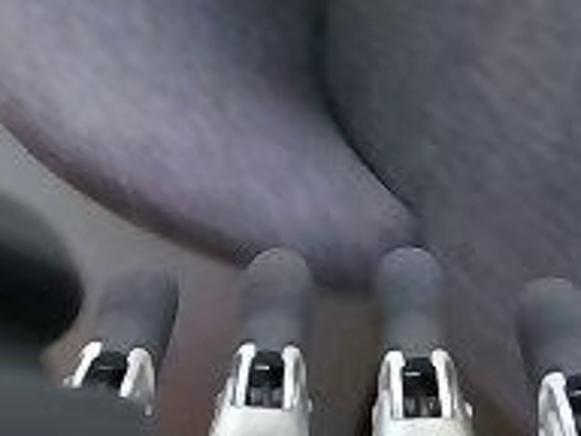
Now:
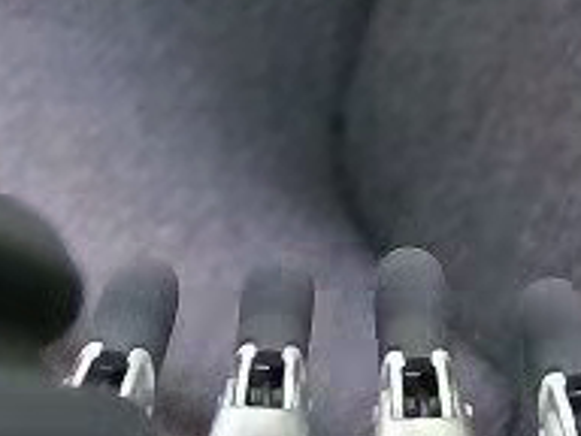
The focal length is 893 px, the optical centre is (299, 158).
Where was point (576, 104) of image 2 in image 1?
[477, 7]
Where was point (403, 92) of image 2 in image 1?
out of view
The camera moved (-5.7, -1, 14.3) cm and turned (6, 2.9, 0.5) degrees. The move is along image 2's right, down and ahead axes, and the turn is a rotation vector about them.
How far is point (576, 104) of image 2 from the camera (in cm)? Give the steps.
In image 1: (477, 7)
Lens distortion: small
Corrected for the turn = (477, 7) rotated by (-6, -2.9, -0.5) degrees = (428, 101)
Parallax in x = 428 - 576 = -148 px
Pixels from centre = 428 - 299 = 129 px
Depth = (focal length · move right - pixels from centre · move ahead) / parallax = (893 · (-5.7) - 129 · 14.3) / (-148) = (-5090.1 - 1844.7) / (-148) = -6934.8 / (-148) = 46.9 cm
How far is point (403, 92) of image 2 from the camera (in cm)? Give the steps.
In image 1: out of view, so can't triangulate
Depth by eye ≈ 62.2 cm
